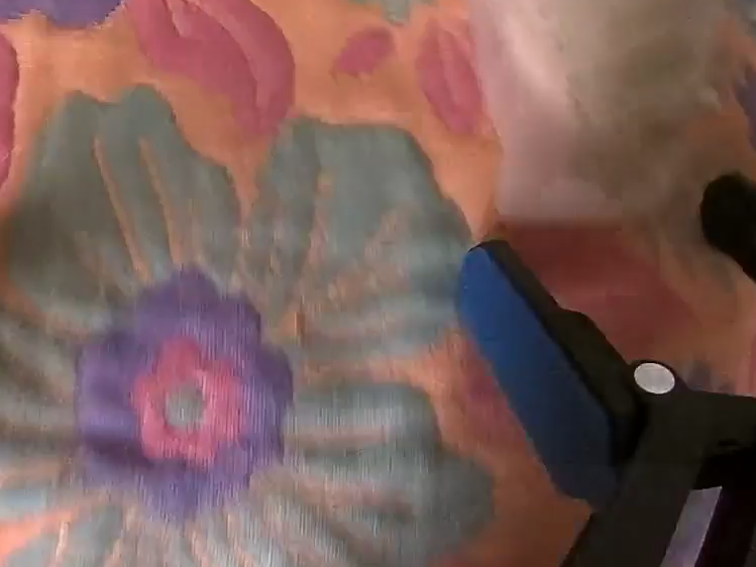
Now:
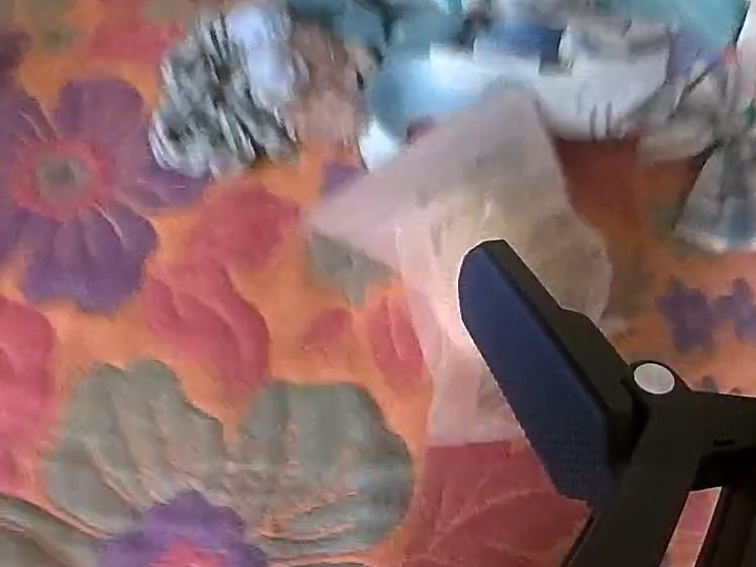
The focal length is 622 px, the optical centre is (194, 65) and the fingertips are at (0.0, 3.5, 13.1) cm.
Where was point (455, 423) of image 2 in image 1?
[534, 188]
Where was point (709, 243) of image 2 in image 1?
out of view
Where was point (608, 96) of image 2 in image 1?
out of view
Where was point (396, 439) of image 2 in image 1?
[452, 207]
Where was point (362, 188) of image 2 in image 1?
out of view
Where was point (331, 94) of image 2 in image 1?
out of view
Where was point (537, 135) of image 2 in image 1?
out of view
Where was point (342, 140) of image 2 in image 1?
out of view
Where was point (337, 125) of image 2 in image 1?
out of view
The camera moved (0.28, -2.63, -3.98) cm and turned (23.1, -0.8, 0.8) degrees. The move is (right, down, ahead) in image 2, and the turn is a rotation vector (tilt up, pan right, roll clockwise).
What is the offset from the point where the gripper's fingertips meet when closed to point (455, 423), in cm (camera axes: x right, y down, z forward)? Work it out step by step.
Match in image 1: (534, 188)
Lens distortion: too large to triangulate
Estimated depth ≈ 13.7 cm
Right of the camera ≈ 7.0 cm
Down from the camera ≈ 9.7 cm
Offset = (right, down, depth) - fingertips = (7.0, 9.7, 13.7) - (0.0, 3.5, 13.1) = (7.0, 6.2, 0.6) cm
Would closing now pinch that exact spot? no
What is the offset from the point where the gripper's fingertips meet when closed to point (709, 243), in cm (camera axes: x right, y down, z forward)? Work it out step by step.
Match in image 1: out of view, so can't triangulate
Estimated depth ≈ 16.2 cm
Right of the camera ≈ 18.8 cm
Down from the camera ≈ 6.5 cm
Offset = (right, down, depth) - fingertips = (18.8, 6.5, 16.2) - (0.0, 3.5, 13.1) = (18.8, 3.0, 3.1) cm
Would closing now pinch that exact spot? no
